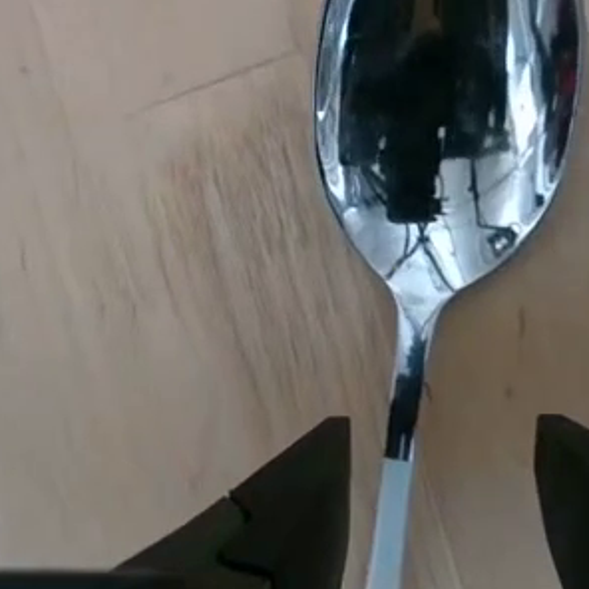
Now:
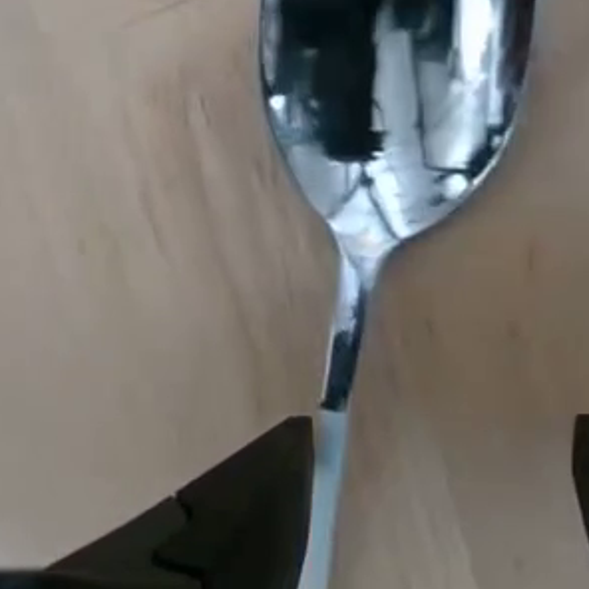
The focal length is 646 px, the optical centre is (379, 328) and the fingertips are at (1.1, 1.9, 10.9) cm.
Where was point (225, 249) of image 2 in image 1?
[235, 310]
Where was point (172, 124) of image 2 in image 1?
[187, 197]
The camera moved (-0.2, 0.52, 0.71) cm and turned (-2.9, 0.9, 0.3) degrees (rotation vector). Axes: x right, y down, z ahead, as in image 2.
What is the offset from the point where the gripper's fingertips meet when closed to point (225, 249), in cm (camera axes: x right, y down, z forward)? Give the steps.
Match in image 1: (235, 310)
Lens distortion: small
Without the rotation = (235, 310) rotated by (2.9, -0.9, -0.3) degrees = (224, 278)
Disparity in y = 278 - 249 = 29 px
Pixels from centre = 278 - 328 = -50 px
Depth = (focal length * move down - pixels from centre * move ahead) / disparity = (646 * 0.52 - (-50) * 0.71) / 29 = (335.92 - (-35.5)) / 29 = 371.42 / 29 = 12.8 cm
Right of the camera = (x - centre x) * depth / focal length = (225 - 379) * 12.8 / 646 = -3.1 cm
Down from the camera = (y - centre y) * depth / focal length = (249 - 328) * 12.8 / 646 = -1.6 cm
Offset = (right, down, depth) - fingertips = (-3.1, -1.6, 12.8) - (1.1, 1.9, 10.9) = (-4.2, -3.5, 1.9) cm
Between the fingers? no
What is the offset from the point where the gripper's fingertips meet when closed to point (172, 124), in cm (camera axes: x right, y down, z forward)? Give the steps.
Match in image 1: (187, 197)
Lens distortion: small
Without the rotation = (187, 197) rotated by (2.9, -0.9, -0.3) degrees = (173, 163)
Disparity in y = 163 - 124 = 39 px
Pixels from centre = 163 - 328 = -165 px
Depth = (focal length * move down - pixels from centre * move ahead) / disparity = (646 * 0.52 - (-165) * 0.71) / 39 = (335.92 - (-117.15)) / 39 = 453.07 / 39 = 11.6 cm
Right of the camera = (x - centre x) * depth / focal length = (172 - 379) * 11.6 / 646 = -3.7 cm
Down from the camera = (y - centre y) * depth / focal length = (124 - 328) * 11.6 / 646 = -3.7 cm
Offset = (right, down, depth) - fingertips = (-3.7, -3.7, 11.6) - (1.1, 1.9, 10.9) = (-4.8, -5.6, 0.7) cm
Between the fingers? no
